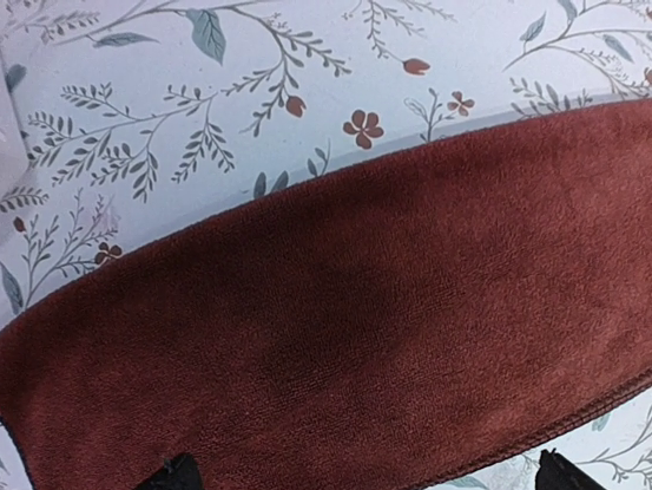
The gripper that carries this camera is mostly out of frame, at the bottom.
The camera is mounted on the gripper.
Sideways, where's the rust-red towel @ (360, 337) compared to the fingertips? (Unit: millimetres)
left 4 mm
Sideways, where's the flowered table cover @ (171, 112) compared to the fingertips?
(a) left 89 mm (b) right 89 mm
a
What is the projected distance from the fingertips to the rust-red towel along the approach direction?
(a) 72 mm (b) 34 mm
a
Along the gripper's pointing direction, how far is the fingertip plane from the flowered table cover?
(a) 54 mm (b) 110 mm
b
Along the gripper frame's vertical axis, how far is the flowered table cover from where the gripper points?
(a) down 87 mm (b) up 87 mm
b
